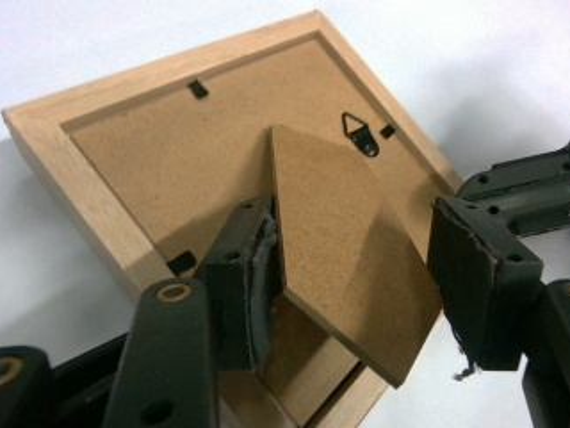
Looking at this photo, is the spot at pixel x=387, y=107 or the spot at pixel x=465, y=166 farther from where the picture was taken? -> The spot at pixel x=465, y=166.
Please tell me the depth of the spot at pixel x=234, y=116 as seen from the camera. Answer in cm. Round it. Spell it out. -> Thirteen centimetres.
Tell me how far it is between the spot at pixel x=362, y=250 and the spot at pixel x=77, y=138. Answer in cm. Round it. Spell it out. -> Eight centimetres.
